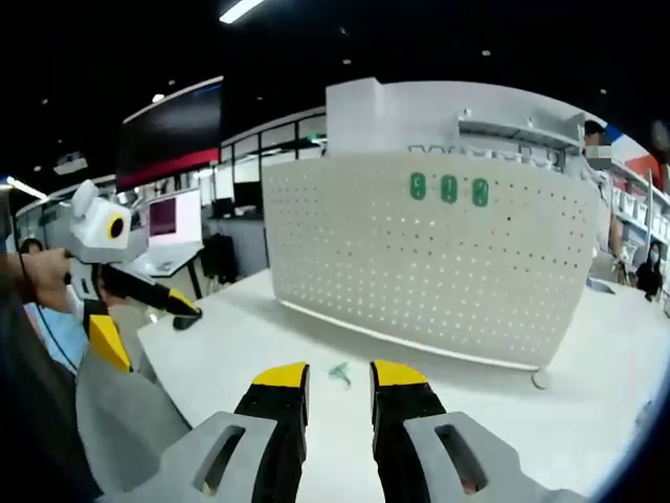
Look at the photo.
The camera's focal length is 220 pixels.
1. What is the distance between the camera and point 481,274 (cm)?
31.6 centimeters
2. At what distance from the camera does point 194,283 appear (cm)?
88.5 centimeters
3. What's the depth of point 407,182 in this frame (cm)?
33.9 centimeters
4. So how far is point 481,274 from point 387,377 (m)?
0.315 meters
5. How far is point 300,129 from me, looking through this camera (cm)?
356.6 centimeters
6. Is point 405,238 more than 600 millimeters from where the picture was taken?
no
